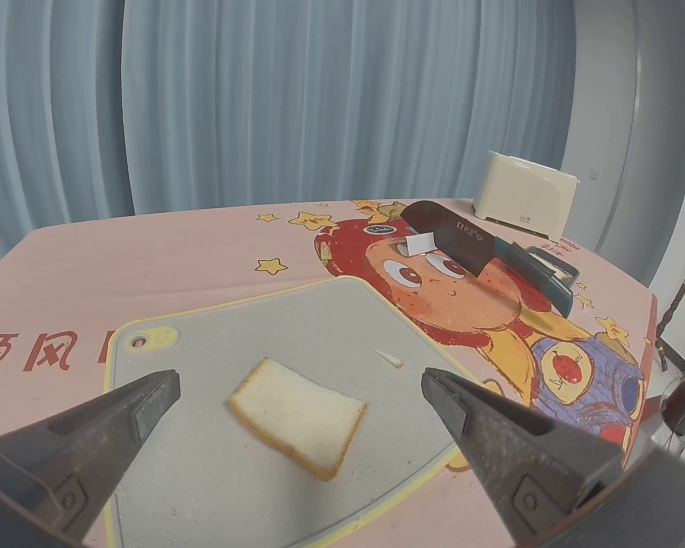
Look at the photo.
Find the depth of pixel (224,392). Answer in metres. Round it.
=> 0.15 m, roughly.
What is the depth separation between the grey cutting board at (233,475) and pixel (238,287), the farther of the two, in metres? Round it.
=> Pixel (238,287) is 0.14 m farther back.
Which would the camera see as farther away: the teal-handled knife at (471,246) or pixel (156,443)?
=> Looks like the teal-handled knife at (471,246).
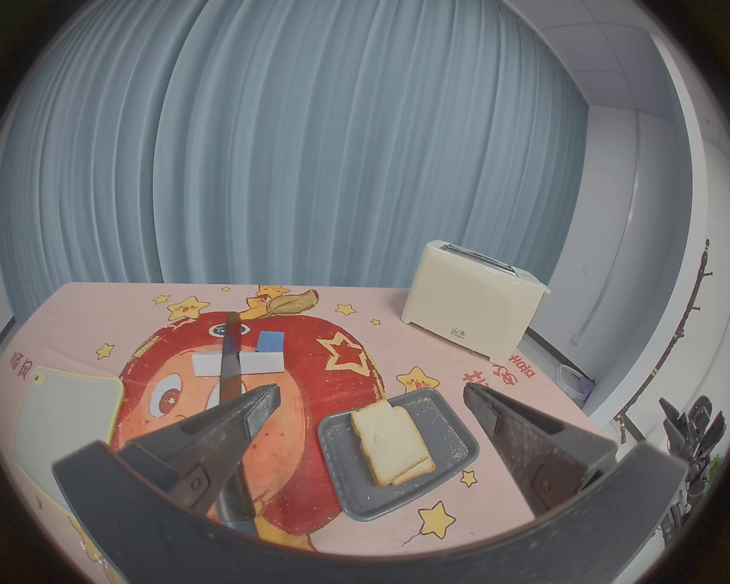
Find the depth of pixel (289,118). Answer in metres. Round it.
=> 0.59 m, roughly.
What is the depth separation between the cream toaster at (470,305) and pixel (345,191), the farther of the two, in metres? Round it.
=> Pixel (345,191) is 0.50 m farther back.
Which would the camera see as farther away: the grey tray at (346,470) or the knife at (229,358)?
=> Looks like the knife.
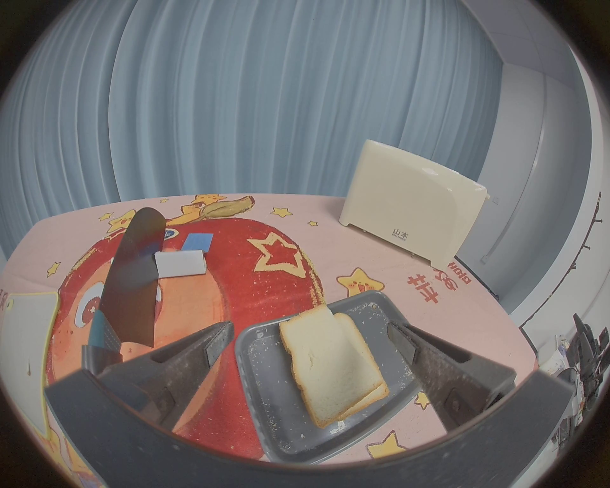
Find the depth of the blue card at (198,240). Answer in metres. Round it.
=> 0.21 m, roughly.
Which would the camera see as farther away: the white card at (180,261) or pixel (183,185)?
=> Looks like pixel (183,185).
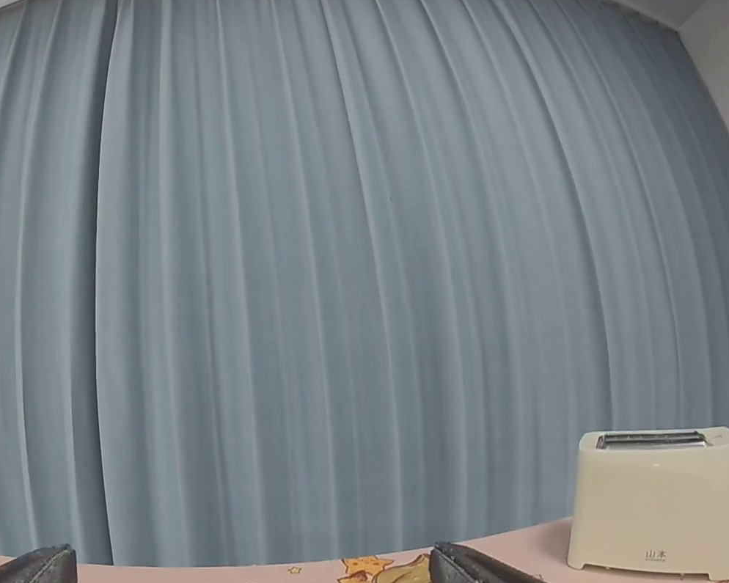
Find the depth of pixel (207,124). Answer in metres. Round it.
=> 1.12 m, roughly.
